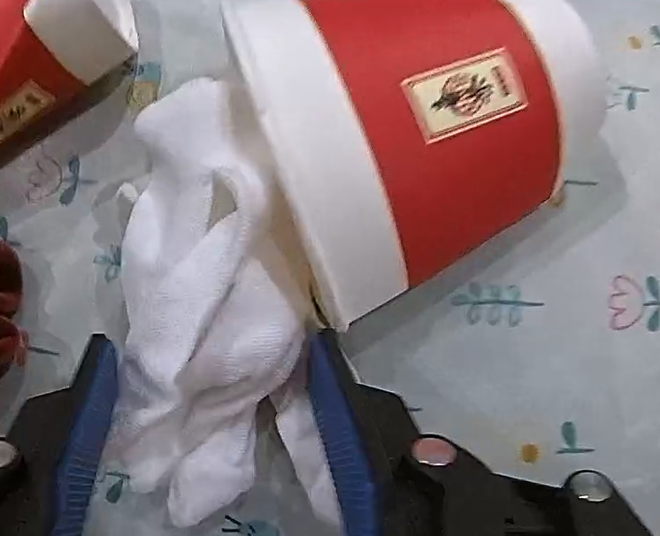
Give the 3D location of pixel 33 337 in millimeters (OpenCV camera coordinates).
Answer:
(-82, 21, 138)

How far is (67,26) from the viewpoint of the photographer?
0.122m

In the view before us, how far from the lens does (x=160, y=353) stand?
0.361 ft

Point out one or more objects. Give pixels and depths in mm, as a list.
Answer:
- cup [424, 142]: 111 mm

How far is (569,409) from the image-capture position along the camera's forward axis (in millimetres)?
133

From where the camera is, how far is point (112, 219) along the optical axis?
0.146 metres

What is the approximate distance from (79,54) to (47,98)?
17 mm

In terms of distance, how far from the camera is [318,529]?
5.02 inches

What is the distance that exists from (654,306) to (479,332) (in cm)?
5.5

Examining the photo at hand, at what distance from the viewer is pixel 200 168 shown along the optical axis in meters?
0.113

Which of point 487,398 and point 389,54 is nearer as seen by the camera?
point 389,54

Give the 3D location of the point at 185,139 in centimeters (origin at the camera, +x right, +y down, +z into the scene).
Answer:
(-3.1, -2.8, 11.5)

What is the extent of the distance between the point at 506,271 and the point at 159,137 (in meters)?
0.094

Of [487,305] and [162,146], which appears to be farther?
[487,305]

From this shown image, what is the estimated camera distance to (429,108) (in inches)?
4.38

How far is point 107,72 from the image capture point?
14.3cm

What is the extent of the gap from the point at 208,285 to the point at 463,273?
0.068m
